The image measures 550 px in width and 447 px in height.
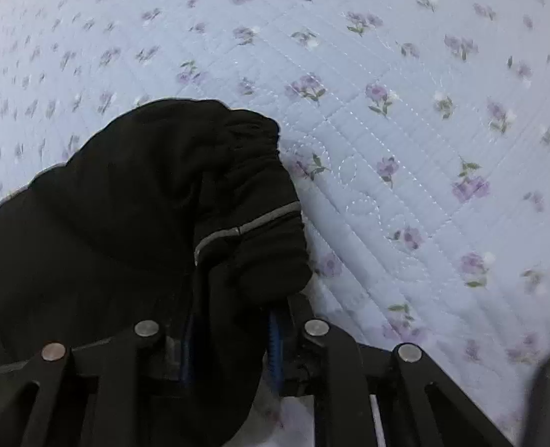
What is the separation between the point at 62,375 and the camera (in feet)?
0.168

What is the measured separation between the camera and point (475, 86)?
0.347 ft

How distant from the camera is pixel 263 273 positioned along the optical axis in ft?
0.303

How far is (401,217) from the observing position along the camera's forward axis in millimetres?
112

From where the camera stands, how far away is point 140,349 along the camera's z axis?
0.065 metres

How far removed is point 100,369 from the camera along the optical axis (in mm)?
60

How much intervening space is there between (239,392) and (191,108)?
10.8 cm

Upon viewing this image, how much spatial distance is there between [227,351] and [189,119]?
82 mm

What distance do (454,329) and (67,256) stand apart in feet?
0.536

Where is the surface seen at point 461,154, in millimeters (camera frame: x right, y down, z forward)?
(78, -26, 107)

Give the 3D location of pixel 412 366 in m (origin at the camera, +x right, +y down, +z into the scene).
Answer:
(0.036, 0.036, 0.066)

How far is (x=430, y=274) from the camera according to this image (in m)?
0.106

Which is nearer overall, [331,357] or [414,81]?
[331,357]

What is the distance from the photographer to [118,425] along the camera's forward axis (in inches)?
1.70

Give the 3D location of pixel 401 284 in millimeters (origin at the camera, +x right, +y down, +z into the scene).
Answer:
(49, 24, 110)

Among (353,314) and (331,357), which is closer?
(331,357)

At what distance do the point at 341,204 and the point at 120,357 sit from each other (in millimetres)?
95

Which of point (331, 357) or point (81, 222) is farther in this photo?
point (81, 222)

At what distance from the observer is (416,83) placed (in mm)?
114

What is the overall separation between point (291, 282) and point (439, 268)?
0.198ft

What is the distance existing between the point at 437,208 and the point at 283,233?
0.063 metres
